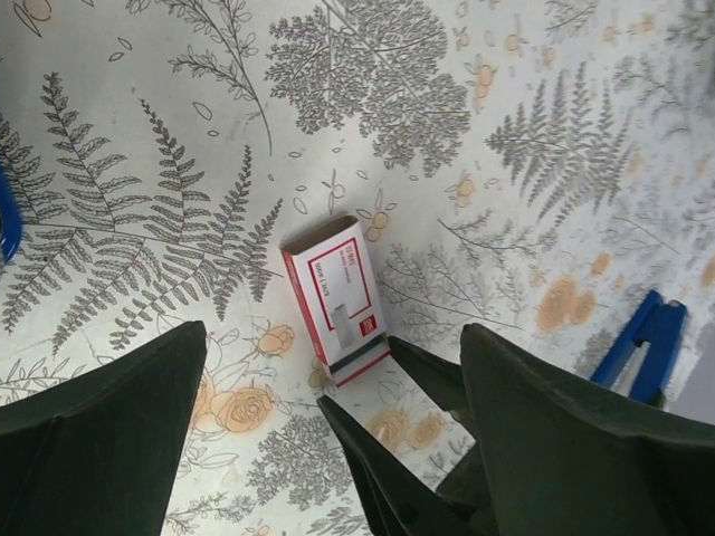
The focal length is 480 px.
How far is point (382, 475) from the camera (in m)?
0.212
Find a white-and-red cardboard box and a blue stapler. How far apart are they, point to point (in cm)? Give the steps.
White-and-red cardboard box: at (326, 257), depth ≈ 22.2 cm
Blue stapler: at (656, 324), depth ≈ 43.8 cm
Gap in the image plane ≈ 30.2 cm
Depth gap = 43.8 − 22.2 = 21.6 cm
Distance = √(gap in the image plane² + depth gap²) = √(30.2² + 21.6²) = 37.1 cm
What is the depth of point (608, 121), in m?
0.325
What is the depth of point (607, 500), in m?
0.070
